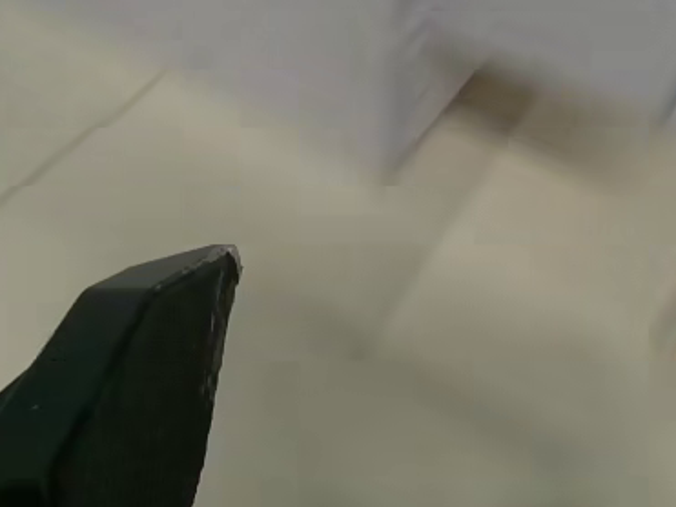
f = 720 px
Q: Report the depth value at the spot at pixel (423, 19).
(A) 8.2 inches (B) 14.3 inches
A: (A)
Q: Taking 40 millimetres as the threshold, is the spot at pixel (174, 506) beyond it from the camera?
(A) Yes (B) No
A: (A)
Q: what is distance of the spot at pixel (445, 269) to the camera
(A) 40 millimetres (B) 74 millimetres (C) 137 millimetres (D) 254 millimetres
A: (D)
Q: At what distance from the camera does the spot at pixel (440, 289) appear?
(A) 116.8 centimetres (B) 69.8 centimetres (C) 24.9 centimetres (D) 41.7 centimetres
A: (C)
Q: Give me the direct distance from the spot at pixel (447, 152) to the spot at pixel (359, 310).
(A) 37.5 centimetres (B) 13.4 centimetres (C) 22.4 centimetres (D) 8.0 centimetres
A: (D)
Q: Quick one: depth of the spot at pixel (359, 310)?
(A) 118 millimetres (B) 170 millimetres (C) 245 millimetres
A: (C)
